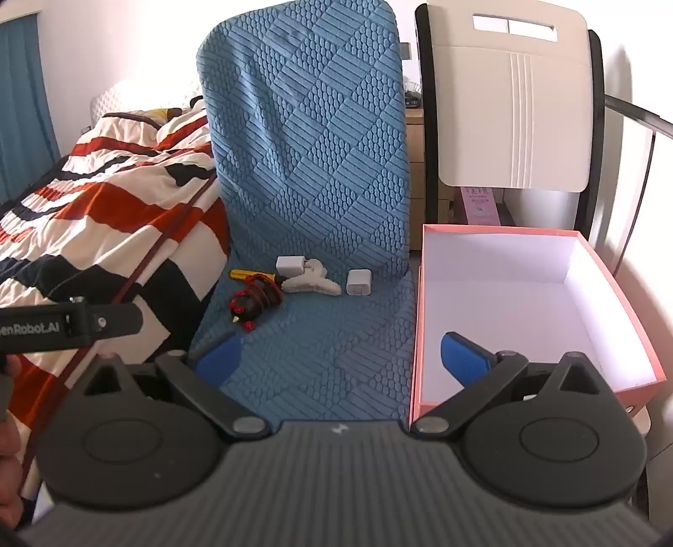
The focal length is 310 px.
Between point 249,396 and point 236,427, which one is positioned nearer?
point 236,427

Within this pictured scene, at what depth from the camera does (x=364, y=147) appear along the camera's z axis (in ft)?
1.58

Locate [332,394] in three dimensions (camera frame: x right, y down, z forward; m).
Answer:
(-0.008, 0.183, 0.393)

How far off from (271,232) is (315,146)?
0.19 meters

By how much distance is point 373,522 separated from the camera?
1.32 inches

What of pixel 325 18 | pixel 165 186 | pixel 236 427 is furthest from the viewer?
pixel 165 186

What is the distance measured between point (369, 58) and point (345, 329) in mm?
433

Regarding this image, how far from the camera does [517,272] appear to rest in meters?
0.51

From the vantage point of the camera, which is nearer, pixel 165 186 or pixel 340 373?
pixel 340 373

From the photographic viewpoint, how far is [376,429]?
5.5 centimetres

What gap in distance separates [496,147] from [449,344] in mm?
440

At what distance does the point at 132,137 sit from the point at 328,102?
119.0cm

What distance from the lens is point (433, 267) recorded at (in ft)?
1.78

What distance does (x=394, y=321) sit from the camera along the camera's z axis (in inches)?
19.37

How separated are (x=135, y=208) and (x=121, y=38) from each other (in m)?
1.86

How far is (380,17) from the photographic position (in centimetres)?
36.6

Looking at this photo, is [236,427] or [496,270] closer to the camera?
[236,427]

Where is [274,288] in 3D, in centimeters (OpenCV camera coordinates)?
(-11.1, 5.1, 52.6)

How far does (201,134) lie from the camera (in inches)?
39.55

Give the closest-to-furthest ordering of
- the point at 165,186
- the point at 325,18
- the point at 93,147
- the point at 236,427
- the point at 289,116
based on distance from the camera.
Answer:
1. the point at 236,427
2. the point at 325,18
3. the point at 289,116
4. the point at 165,186
5. the point at 93,147

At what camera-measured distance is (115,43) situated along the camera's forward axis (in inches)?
50.88

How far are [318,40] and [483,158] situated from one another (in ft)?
1.08

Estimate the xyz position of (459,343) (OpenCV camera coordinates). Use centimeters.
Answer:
(4.6, 3.3, 11.1)
